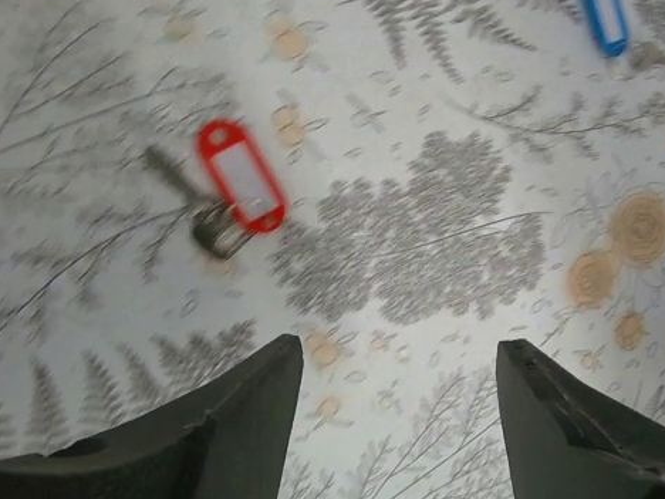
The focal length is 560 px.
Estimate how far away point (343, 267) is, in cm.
24.5
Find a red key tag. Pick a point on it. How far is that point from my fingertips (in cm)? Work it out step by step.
Where the fingertips would meet: at (395, 349), depth ≈ 14.9 cm
Red key tag: at (238, 167), depth ≈ 22.5 cm
Forward = object depth - fingertip depth = 22.5 - 14.9 = 7.6 cm
Right of the fingertips ≈ -6.6 cm
Down from the fingertips ≈ -6.5 cm
Total distance = sqrt(forward^2 + right^2 + down^2) = sqrt(7.6^2 + (-6.6)^2 + (-6.5)^2) = 12.0 cm
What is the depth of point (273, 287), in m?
0.237
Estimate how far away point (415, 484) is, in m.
0.267
